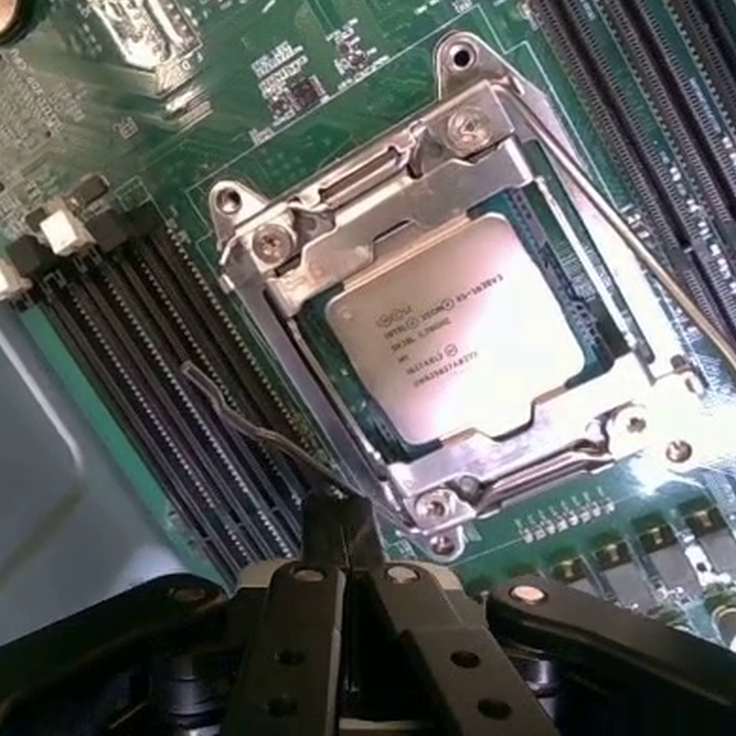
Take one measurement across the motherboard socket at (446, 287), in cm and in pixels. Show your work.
Actual size ≈ 8.2 cm
Edges: (360, 151), (566, 477)
Apparent size = sqrt((566 - 360)^2 + (477 - 151)^2) = 386 px
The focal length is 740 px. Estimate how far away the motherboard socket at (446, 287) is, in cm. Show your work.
Depth = focal length * actual size / apparent size = 740 * 8.2 / 386 = 15.7 cm
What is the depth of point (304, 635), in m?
0.089
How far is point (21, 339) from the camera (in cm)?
18.0
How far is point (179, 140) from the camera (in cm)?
16.2
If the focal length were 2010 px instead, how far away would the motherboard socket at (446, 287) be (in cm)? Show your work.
Depth = focal length * actual size / apparent size = 2010 * 8.2 / 386 = 42.7 cm
